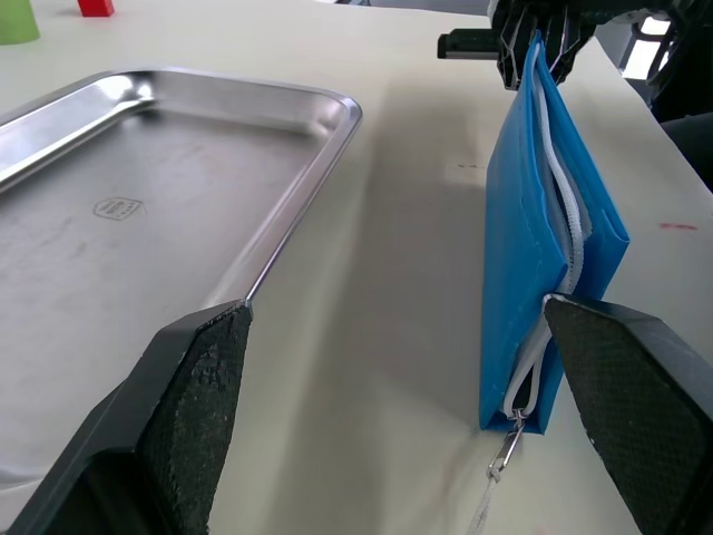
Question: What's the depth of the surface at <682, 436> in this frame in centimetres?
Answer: 5.9 centimeters.

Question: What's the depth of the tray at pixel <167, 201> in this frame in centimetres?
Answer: 26.7 centimeters.

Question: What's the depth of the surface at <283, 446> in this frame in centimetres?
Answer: 15.1 centimeters.

